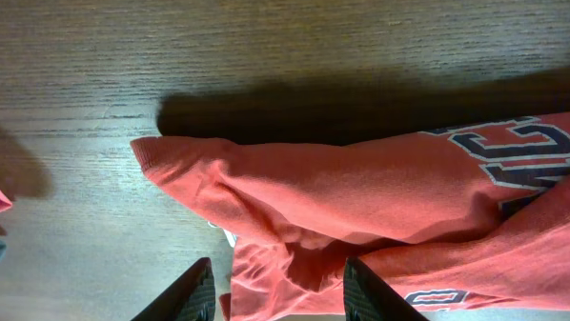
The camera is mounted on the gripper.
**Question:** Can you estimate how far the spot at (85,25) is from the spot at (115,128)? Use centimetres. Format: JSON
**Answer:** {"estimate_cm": 5.5}

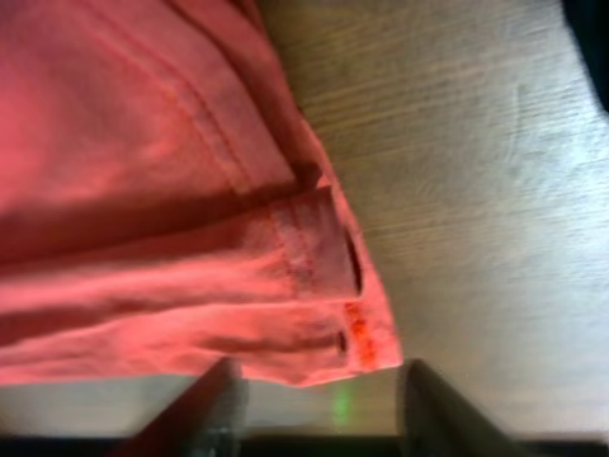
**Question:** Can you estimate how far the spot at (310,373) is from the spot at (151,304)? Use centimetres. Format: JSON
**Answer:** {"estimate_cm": 8.1}

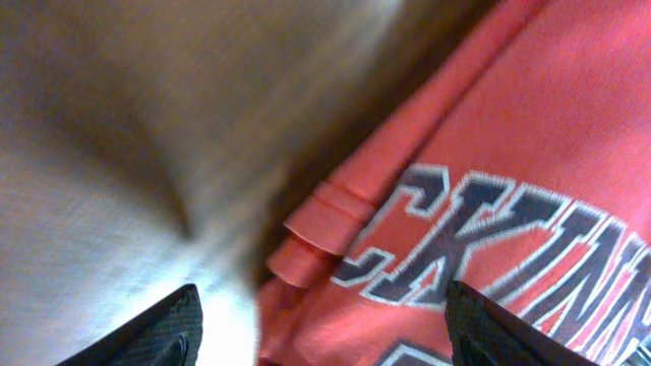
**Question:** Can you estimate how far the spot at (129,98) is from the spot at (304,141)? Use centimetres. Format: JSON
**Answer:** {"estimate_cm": 5.1}

